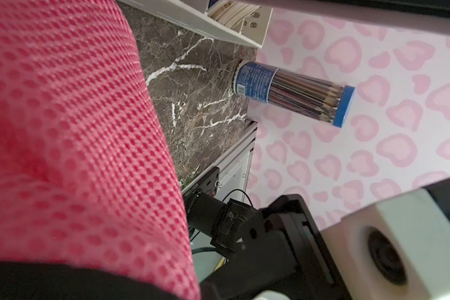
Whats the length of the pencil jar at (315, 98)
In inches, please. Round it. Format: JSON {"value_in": 8}
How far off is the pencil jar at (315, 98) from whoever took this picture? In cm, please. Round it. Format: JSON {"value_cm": 51}
